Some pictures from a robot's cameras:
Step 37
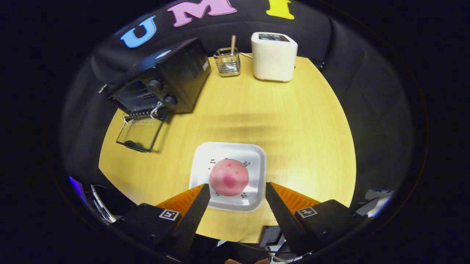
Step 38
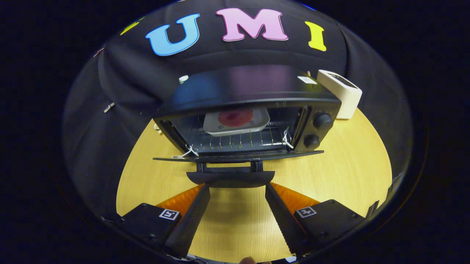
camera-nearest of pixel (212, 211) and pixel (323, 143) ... pixel (212, 211)
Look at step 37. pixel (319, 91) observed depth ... 28.2 cm
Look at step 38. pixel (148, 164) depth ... 32.1 cm
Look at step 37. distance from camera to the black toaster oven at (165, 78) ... 18.8 cm
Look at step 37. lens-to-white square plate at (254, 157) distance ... 23.9 cm
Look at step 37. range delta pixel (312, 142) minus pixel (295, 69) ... -12.1 cm
